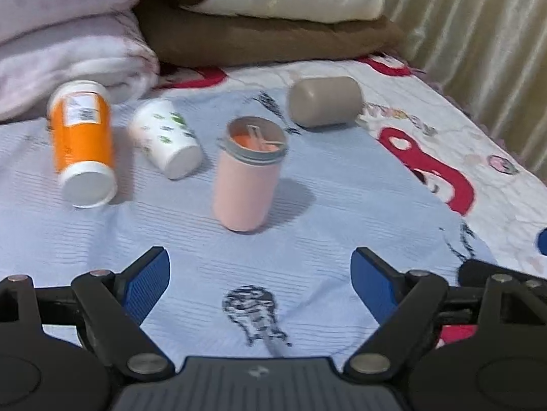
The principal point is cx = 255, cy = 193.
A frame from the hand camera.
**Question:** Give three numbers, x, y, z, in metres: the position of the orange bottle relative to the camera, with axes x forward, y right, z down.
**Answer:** (0.369, -0.181, -0.026)

